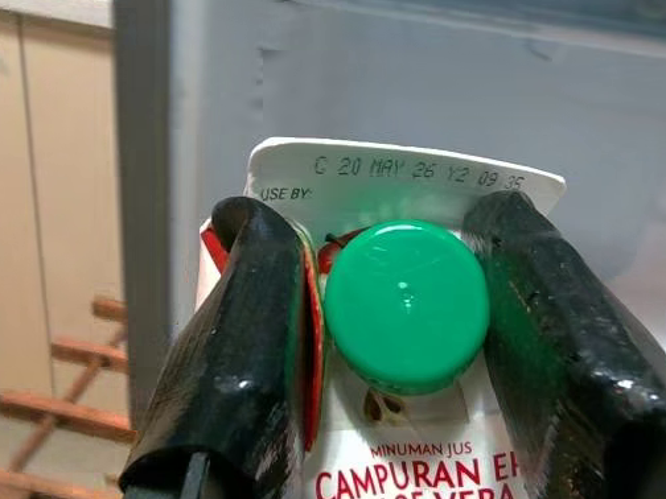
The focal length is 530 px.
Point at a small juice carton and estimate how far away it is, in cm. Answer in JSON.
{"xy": [408, 409], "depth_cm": 9.2}
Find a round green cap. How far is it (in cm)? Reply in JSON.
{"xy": [408, 304], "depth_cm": 8.4}
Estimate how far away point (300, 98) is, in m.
0.33
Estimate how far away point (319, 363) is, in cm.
8.4
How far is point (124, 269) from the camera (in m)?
0.23
